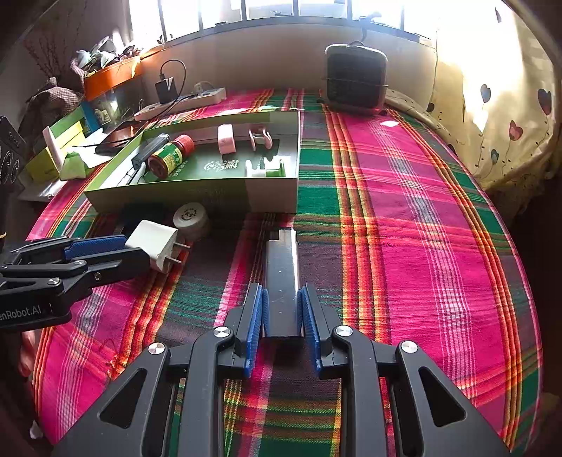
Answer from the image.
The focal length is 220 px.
Of the dark flat bar located at (281, 270) and the red-capped bottle located at (170, 154), which is a longer way from the camera?
The red-capped bottle.
Please tell me the depth of the plaid-covered counter located at (404, 217) as seen from the camera. Roughly is fine. Spell it out.
One hundred sixty-five millimetres.
Under 80 millimetres from the camera, the green box located at (197, 192)? (Y/N)
N.
Tell me how far into the scene point (241, 284) sits, measured from the camera. Roughly is fine. Spell it out.
One hundred thirty-seven millimetres.
How much distance separates the camera from point (373, 181)? Roughly is fine. Spell it out.
One hundred ninety-seven millimetres.
Tell me how much more distant point (411, 156) is than point (254, 181). Roughly is fine. Spell it out.
Eighty-two millimetres.
How far from the camera would you say point (121, 165) is? Roughly is fine. Spell it out.
Two hundred twenty-eight millimetres.
What is the distance between the camera and point (311, 125)? Roughly is fine. Spell it out.
Two hundred ninety millimetres.
